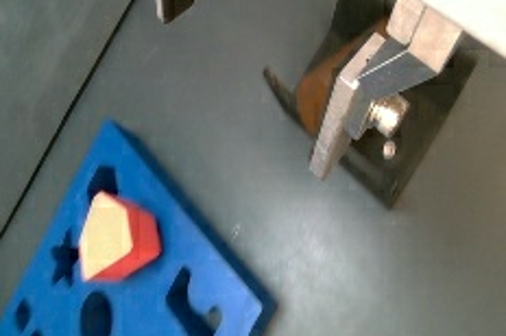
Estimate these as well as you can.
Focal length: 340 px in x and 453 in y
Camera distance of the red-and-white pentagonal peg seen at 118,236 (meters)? 0.278 meters.
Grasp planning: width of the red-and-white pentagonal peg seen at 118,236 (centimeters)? 6.5 centimeters.
